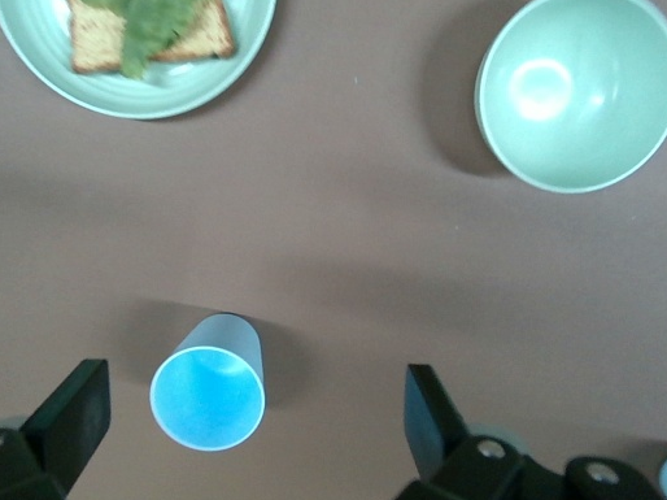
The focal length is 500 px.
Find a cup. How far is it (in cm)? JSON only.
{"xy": [205, 388], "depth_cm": 39.4}
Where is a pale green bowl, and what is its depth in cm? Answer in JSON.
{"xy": [580, 81], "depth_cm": 37.0}
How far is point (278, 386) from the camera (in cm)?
42.8
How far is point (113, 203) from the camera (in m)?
0.398
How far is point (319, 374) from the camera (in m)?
0.426
